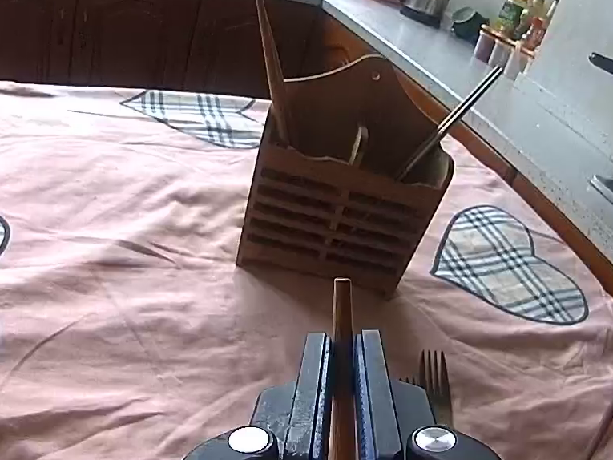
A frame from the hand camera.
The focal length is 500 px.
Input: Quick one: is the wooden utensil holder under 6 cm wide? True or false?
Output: false
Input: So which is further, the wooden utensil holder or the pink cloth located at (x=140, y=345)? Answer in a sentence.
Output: The wooden utensil holder is the farther one.
